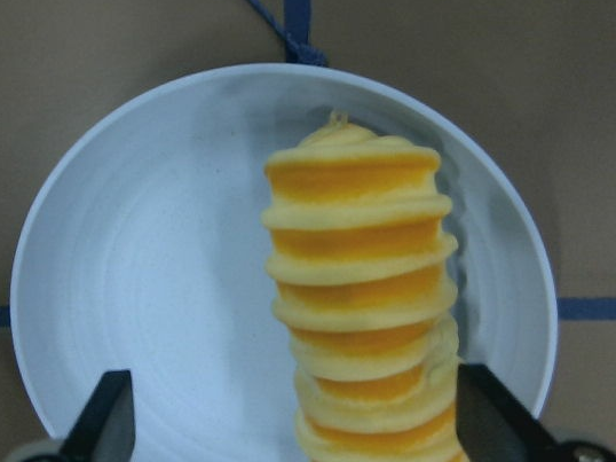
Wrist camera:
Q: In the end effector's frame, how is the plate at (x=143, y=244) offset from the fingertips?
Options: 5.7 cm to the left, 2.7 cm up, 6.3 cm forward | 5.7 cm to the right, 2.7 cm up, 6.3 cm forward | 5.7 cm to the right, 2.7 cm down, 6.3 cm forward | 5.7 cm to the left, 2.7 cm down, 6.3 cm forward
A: 5.7 cm to the left, 2.7 cm up, 6.3 cm forward
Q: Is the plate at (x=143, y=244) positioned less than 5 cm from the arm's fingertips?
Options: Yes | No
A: No
